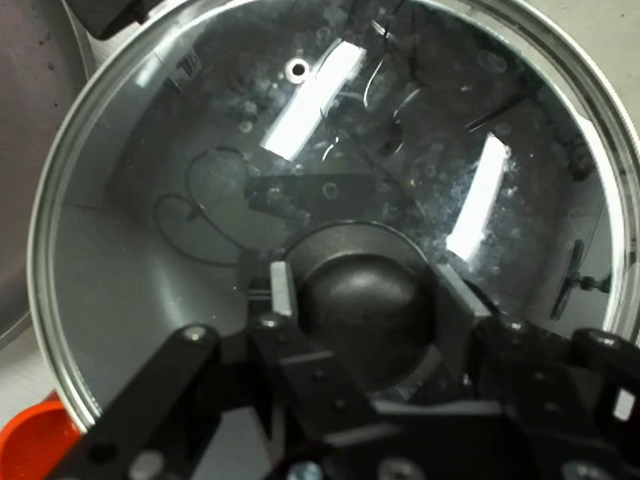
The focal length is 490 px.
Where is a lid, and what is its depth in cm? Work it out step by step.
Position in the image: (283, 117)
Endpoints: (33, 231), (632, 132)
Apparent size = √((632 − 33)² + (231 − 132)²) = 607 px
Real size ≈ 24.4 cm
Distance from the camera = focal length × real size / apparent size = 490 × 24.4 / 607 = 19.7 cm
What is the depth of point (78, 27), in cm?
26.8
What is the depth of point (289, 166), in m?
0.20
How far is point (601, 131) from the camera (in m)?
0.20
